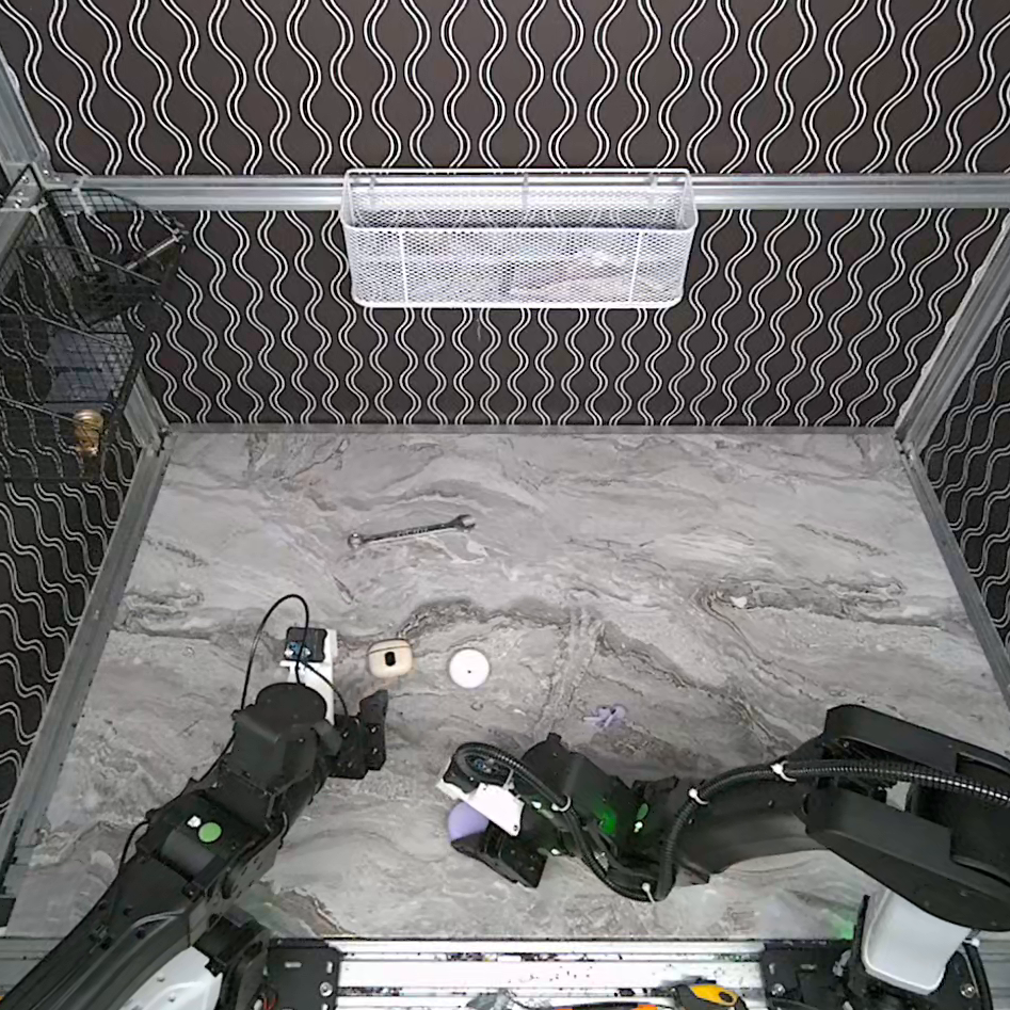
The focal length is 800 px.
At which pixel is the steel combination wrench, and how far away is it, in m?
(458, 518), 1.118 m
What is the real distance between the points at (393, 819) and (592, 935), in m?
0.237
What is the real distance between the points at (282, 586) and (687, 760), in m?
0.554
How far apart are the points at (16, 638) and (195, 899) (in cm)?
52.4
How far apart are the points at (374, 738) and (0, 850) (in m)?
0.496
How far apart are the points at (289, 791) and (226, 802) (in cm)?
5.0
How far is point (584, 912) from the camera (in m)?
0.809
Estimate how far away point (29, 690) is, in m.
0.954
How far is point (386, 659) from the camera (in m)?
0.961
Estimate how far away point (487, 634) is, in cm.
100.8
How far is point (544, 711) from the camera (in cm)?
94.2
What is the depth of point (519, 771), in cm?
64.3
